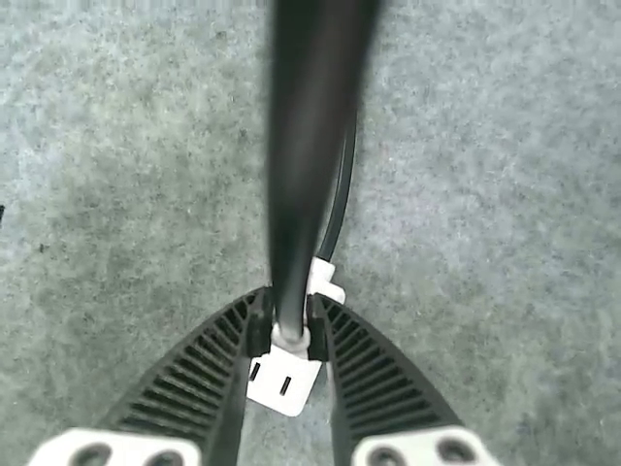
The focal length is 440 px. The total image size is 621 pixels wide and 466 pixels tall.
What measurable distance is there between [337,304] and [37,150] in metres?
0.17

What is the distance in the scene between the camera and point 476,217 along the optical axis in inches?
7.29

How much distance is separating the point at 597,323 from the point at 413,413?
0.13 m

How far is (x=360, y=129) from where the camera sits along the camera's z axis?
196 millimetres

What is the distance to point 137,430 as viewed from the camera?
3.04 inches

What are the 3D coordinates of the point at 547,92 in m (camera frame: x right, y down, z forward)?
(0.101, -0.063, 0.195)

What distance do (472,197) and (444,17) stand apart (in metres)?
0.09

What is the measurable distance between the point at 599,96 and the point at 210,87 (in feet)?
0.57

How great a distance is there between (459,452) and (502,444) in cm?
11.1

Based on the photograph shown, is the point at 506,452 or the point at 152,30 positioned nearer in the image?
the point at 506,452

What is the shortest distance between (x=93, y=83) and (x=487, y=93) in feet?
0.59

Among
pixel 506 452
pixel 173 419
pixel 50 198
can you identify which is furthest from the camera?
pixel 50 198

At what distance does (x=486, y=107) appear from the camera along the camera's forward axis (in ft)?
0.64

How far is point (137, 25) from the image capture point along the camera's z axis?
21.1 centimetres

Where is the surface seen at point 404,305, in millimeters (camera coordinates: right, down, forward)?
(34, 29, 179)

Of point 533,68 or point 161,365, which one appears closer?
point 161,365

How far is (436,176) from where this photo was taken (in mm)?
190

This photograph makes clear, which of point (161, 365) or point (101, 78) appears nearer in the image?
point (161, 365)

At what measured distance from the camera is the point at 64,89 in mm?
205

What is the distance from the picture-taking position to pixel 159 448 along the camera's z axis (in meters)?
0.07

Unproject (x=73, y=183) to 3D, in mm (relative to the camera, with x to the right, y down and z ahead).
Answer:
(-110, -22, 195)

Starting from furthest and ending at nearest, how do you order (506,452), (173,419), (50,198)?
(50,198)
(506,452)
(173,419)

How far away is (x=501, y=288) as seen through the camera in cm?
17.9
